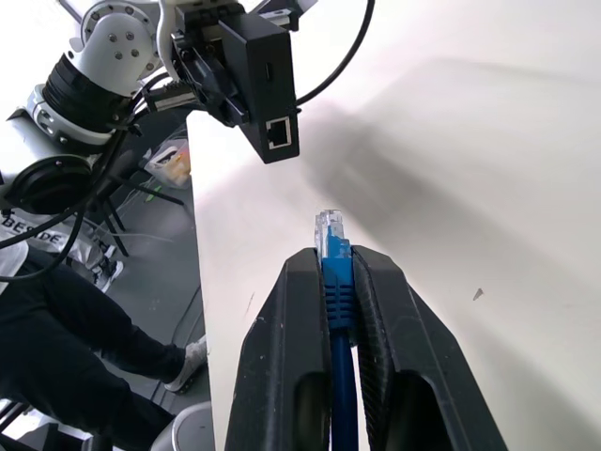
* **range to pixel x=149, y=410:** 1025 mm
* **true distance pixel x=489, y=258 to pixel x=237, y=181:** 275 mm
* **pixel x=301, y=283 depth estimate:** 75 mm
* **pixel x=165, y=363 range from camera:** 1203 mm
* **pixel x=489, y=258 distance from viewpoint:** 184 mm
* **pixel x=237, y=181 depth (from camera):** 398 mm
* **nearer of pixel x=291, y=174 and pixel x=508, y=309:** Pixel x=508, y=309
